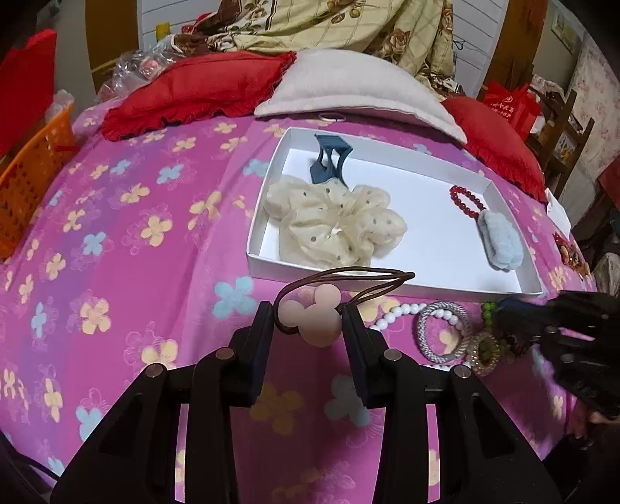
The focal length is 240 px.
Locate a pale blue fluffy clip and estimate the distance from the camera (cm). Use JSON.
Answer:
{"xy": [500, 242], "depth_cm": 21.7}

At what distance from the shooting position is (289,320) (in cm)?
11.8

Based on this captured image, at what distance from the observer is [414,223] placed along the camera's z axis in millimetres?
249

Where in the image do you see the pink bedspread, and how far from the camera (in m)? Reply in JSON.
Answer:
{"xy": [136, 233], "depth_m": 0.204}

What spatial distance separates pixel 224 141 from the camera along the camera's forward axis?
30.9 centimetres

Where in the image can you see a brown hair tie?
(351,283)

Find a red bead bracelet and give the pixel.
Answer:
[467,202]

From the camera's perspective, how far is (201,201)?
0.778ft

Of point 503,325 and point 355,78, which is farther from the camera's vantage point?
point 355,78

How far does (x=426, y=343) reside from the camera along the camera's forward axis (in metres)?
0.167

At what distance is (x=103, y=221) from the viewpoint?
0.207 meters

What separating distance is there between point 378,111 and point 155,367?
0.459 m

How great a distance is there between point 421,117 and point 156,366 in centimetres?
49.5

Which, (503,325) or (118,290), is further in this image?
(118,290)

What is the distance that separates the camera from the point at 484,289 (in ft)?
0.691

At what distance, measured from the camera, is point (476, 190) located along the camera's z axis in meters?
0.313

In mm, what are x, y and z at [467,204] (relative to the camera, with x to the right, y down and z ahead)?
(240, -73, 292)

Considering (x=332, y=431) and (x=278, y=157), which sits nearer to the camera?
(x=332, y=431)

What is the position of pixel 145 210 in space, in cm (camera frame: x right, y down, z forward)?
(-18.1, -4.9, 22.3)

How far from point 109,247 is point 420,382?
28.1cm

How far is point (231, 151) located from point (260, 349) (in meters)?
0.287

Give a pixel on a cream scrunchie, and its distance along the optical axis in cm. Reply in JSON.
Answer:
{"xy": [335, 221], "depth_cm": 19.3}

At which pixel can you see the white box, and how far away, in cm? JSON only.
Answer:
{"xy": [426, 240], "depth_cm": 23.8}
